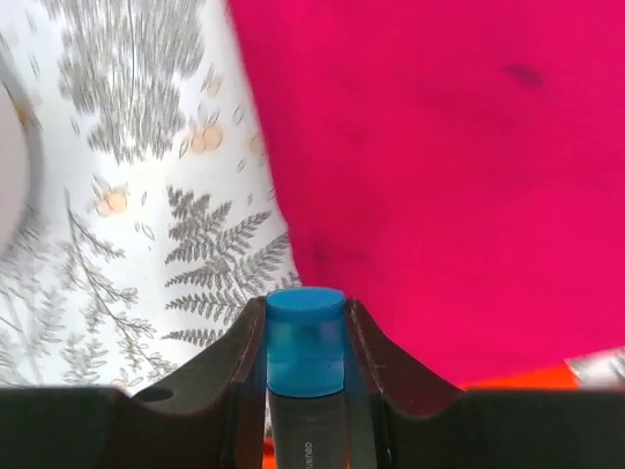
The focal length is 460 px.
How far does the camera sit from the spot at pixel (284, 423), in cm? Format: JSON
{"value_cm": 12.8}

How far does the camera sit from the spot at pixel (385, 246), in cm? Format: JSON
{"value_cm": 23.3}

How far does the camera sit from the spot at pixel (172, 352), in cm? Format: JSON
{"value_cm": 25.3}

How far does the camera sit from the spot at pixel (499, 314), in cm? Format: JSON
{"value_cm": 24.6}

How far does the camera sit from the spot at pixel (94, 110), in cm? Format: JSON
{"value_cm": 22.8}

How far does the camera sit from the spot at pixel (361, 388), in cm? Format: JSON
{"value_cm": 8.9}

